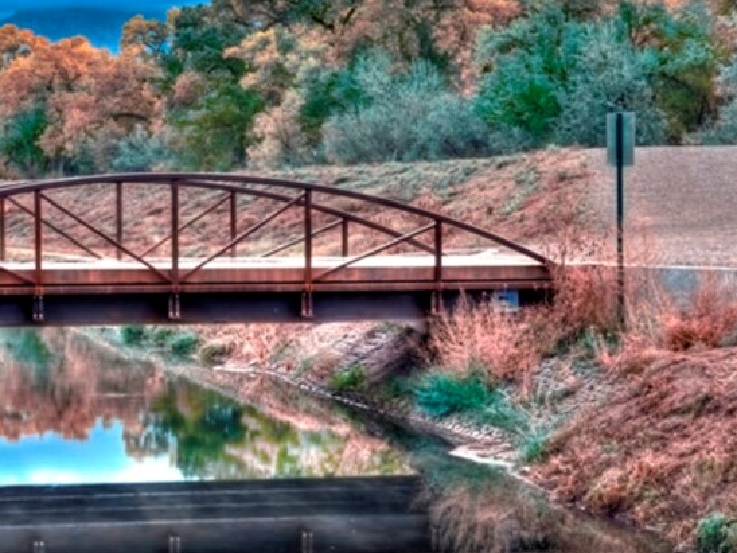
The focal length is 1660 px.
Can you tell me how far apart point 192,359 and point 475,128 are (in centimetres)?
1663

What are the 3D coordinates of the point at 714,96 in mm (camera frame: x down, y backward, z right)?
(-5076, -47403, 9715)

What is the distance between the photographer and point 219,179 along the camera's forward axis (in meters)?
21.1

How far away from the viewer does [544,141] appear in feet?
146

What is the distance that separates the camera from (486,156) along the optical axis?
44.2 m

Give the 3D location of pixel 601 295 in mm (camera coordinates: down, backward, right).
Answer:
(237, -21408, 2962)

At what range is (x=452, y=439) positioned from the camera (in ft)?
68.1

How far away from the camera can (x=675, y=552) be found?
14.2m

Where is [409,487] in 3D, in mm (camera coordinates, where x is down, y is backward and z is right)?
(2263, -17913, 435)

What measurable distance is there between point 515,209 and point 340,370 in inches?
427

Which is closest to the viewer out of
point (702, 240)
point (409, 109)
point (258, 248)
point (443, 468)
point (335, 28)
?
point (443, 468)

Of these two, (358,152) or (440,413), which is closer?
(440,413)

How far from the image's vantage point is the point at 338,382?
25.2 m

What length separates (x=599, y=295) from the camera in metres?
21.4

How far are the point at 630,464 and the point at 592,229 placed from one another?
10.9m

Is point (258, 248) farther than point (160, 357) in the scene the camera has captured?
Yes

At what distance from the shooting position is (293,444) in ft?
69.3

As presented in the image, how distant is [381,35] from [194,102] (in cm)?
1379

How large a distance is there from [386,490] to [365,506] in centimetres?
79

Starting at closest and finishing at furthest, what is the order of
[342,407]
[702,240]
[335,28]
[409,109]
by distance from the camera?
[342,407]
[702,240]
[409,109]
[335,28]

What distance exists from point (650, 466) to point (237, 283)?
6691 mm

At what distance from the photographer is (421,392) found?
22416 millimetres

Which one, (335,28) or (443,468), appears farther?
(335,28)
